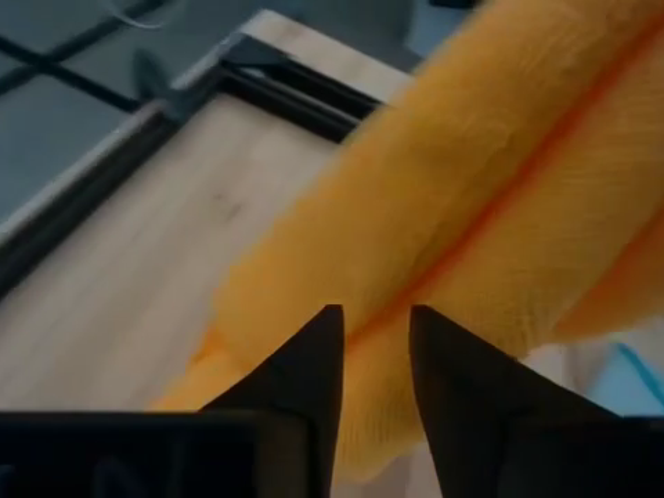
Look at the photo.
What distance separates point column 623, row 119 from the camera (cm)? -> 11.1 cm
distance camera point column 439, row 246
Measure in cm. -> 12.2 cm
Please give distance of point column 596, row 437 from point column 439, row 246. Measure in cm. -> 8.0 cm
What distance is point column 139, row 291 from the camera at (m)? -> 0.303 m
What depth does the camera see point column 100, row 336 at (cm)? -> 27.8 cm
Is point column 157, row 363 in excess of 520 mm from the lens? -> No
